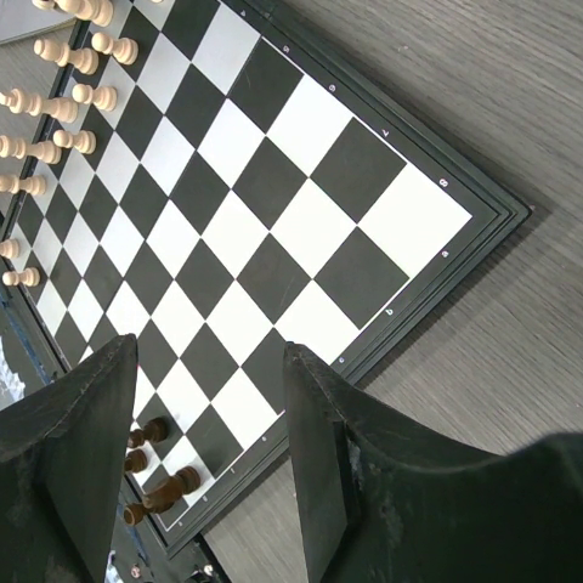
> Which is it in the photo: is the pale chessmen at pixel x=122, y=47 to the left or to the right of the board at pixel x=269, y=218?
left
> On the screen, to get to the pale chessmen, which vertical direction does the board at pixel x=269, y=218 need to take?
up
